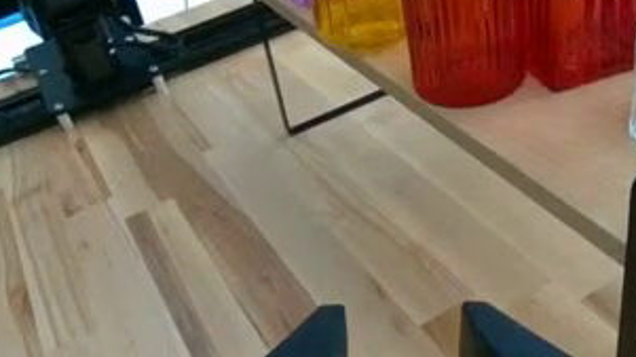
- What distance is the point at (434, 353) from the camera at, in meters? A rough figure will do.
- 0.41m
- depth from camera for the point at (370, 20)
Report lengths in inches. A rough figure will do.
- 16in
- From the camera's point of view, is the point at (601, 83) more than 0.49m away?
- No
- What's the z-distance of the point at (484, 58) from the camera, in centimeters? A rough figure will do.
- 33cm
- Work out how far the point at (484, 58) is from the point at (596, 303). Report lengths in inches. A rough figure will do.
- 7in
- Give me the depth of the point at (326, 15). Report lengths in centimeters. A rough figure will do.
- 42cm
